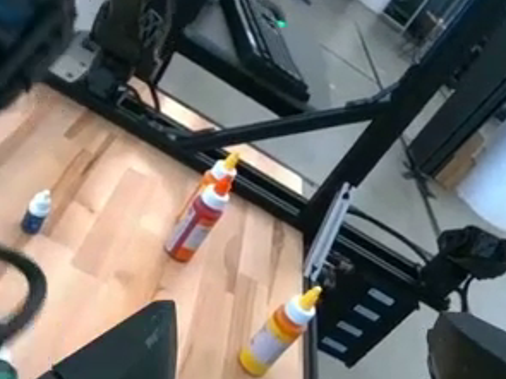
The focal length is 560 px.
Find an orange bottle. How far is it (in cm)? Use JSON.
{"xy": [203, 215], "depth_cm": 59.3}
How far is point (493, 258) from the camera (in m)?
0.80
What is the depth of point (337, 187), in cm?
79.5
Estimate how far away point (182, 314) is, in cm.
57.2
